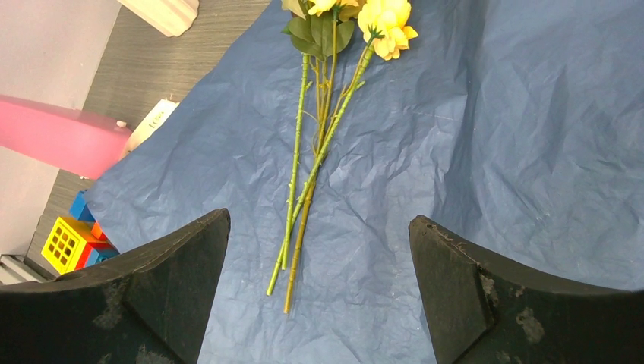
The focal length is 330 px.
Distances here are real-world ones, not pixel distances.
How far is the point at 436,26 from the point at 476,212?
0.205m

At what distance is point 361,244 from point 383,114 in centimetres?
13.5

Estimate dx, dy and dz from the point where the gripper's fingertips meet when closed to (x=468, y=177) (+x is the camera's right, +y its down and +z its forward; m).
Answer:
(0.111, -0.021, 0.094)

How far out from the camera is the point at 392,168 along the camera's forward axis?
0.315m

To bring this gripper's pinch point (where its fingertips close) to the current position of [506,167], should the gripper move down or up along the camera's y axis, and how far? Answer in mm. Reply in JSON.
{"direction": "up", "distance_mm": 27}

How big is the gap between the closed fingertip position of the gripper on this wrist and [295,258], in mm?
209

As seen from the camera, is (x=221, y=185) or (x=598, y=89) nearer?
(x=598, y=89)

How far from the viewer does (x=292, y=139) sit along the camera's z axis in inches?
15.31

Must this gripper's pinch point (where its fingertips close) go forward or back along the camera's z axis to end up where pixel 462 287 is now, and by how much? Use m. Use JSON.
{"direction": "back", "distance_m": 0.056}

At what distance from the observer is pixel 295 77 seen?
1.338 feet

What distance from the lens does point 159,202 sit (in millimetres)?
438

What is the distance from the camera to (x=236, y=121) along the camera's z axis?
17.07 inches

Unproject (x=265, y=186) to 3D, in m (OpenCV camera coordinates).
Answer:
(-0.069, 0.005, 0.391)

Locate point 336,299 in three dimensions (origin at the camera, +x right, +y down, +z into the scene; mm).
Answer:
(12, 116, 328)

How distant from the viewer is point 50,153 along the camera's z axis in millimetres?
443

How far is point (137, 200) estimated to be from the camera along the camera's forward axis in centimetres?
44.5

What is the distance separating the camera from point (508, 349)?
0.071m

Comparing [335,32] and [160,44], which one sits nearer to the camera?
[335,32]

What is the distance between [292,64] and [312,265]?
0.249 m

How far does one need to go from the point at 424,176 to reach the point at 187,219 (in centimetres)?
29.5

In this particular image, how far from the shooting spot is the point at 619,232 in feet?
0.568

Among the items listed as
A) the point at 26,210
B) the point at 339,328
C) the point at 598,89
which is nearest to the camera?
the point at 598,89

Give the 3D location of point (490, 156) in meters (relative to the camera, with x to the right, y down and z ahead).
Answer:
(0.116, -0.019, 0.228)

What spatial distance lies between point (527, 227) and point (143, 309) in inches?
8.50

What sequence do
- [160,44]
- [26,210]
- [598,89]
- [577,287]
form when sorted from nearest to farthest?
[577,287] → [598,89] → [160,44] → [26,210]

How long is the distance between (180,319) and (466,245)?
0.093 metres

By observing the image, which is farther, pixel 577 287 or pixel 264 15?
pixel 264 15
